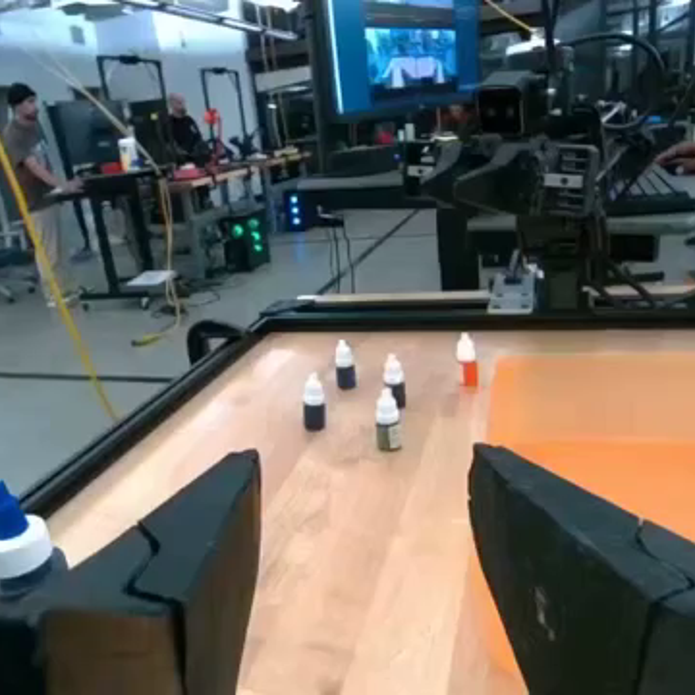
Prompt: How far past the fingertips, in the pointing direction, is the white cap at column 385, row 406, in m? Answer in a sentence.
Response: Along the tool axis, the white cap at column 385, row 406 sits beyond the tool tip by 0.357m.

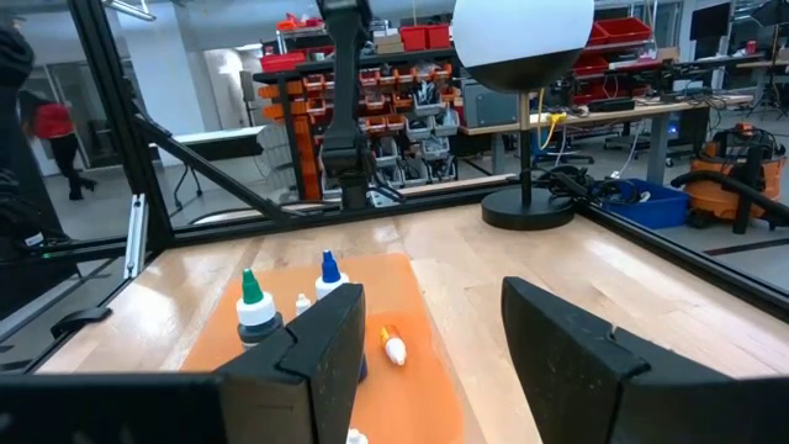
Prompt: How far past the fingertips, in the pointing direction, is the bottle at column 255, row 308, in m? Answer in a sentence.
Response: Along the tool axis, the bottle at column 255, row 308 sits beyond the tool tip by 0.179m.

